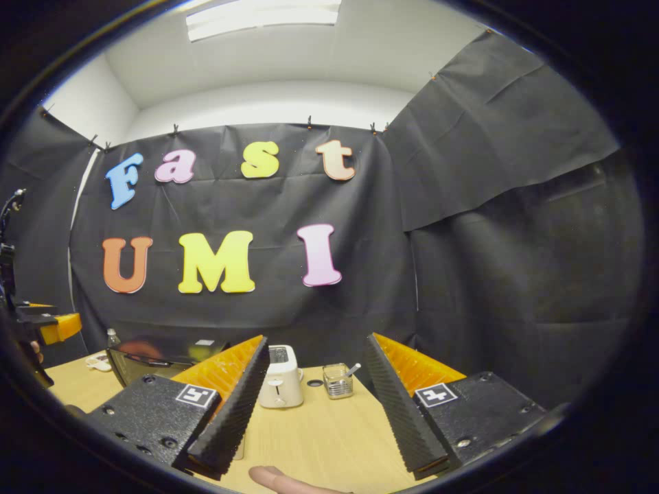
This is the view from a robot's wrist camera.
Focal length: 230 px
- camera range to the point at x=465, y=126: 0.581 metres
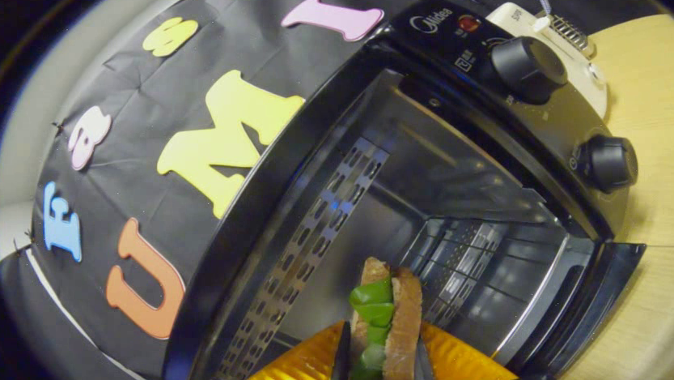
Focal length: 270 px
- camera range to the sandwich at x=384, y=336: 0.100 metres
